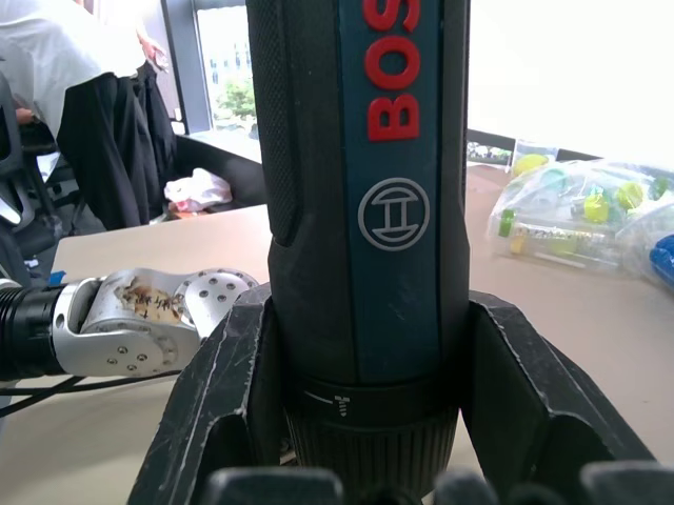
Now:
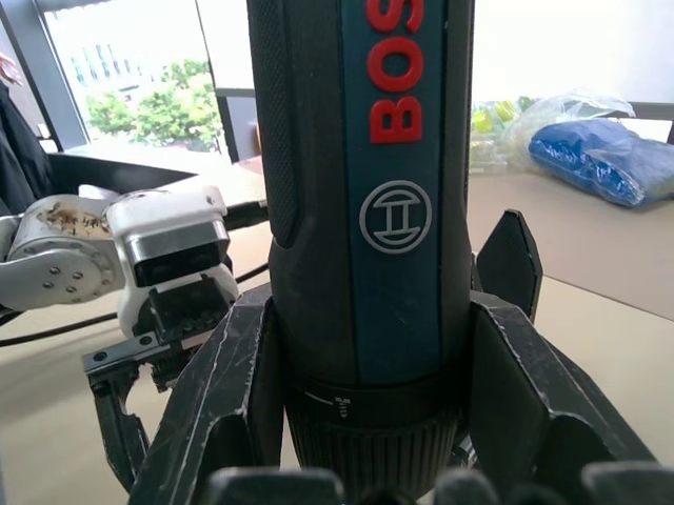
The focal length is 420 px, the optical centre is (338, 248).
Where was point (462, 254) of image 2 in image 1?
on the gripper
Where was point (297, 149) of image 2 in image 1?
on the gripper
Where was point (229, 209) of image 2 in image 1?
hidden
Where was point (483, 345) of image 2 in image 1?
on the gripper
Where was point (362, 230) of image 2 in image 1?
moved
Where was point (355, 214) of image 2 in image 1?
moved
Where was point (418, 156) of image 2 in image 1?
on the gripper
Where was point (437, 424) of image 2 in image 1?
on the gripper
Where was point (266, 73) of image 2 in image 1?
on the gripper
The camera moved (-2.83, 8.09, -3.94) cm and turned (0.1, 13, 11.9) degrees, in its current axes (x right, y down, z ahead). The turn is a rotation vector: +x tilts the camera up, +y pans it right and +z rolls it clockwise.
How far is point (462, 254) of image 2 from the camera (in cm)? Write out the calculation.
In image 1: it moves with the camera, so can't triangulate
Depth ≈ 7.1 cm
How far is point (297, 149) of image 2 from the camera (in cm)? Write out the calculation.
In image 1: it moves with the camera, so can't triangulate
Depth ≈ 6.3 cm
